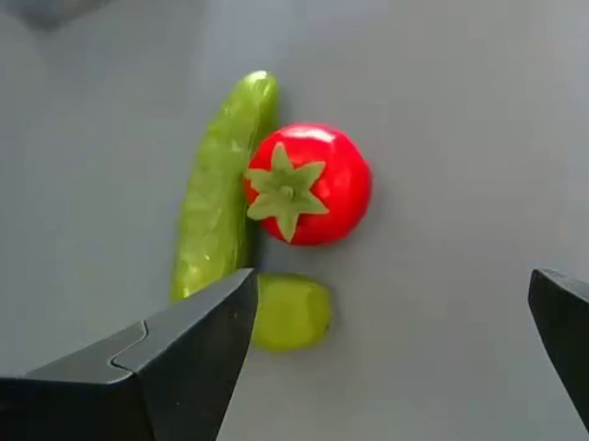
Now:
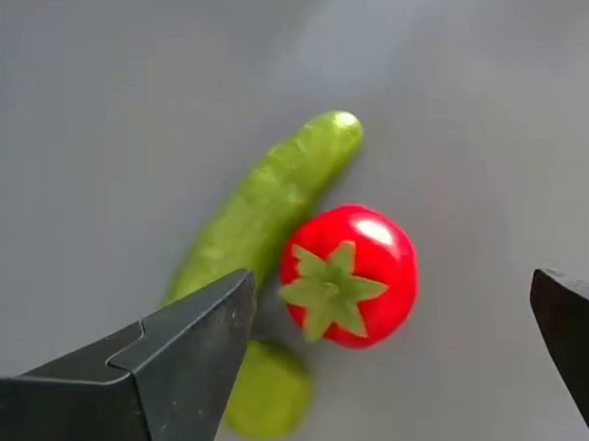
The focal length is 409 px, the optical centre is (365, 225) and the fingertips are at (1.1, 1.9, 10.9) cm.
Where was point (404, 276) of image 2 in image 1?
[340, 152]
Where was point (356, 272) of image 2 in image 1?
[296, 165]
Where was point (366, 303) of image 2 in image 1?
[316, 185]
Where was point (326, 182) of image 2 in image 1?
[261, 128]
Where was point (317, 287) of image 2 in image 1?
[276, 195]
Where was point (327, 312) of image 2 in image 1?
[292, 211]
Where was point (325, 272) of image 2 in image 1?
[274, 179]
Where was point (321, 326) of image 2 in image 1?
[292, 224]
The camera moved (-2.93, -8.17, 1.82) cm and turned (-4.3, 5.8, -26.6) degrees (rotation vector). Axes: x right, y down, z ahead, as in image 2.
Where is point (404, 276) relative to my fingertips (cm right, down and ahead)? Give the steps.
Match in image 1: (340, 152)
Lens distortion: small
Without the rotation = (340, 152) rotated by (4.3, -5.8, 26.6) degrees = (342, 107)
Disparity in y = 107 - 276 = -169 px
Pixels from centre = 107 - 225 = -118 px
Depth = (focal length · move down - pixels from centre · move ahead) / disparity = (409 · (-8.17) - (-118) · 1.82) / (-169) = (-3341.53 - (-214.76)) / (-169) = -3126.77 / (-169) = 18.5 cm
Right of the camera = (x - centre x) · depth / focal length = (404 - 365) · 18.5 / 409 = 1.8 cm
Down from the camera = (y - centre y) · depth / focal length = (276 - 225) · 18.5 / 409 = 2.3 cm
Offset = (right, down, depth) - fingertips = (1.8, 2.3, 18.5) - (1.1, 1.9, 10.9) = (0.7, 0.4, 7.6) cm
If I closed now, would that point be between the fingertips? no
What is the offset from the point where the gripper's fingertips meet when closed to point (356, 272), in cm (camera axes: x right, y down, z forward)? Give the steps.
Match in image 1: (296, 165)
Lens distortion: small
Without the rotation = (296, 165) rotated by (4.3, -5.8, 26.6) degrees = (295, 98)
Disparity in y = 98 - 272 = -174 px
Pixels from centre = 98 - 225 = -127 px
Depth = (focal length · move down - pixels from centre · move ahead) / disparity = (409 · (-8.17) - (-127) · 1.82) / (-174) = (-3341.53 - (-231.14)) / (-174) = -3110.39 / (-174) = 17.9 cm
Right of the camera = (x - centre x) · depth / focal length = (356 - 365) · 17.9 / 409 = -0.4 cm
Down from the camera = (y - centre y) · depth / focal length = (272 - 225) · 17.9 / 409 = 2.1 cm
Offset = (right, down, depth) - fingertips = (-0.4, 2.1, 17.9) - (1.1, 1.9, 10.9) = (-1.5, 0.2, 7.0) cm
If I closed now, would that point be between the fingertips? no
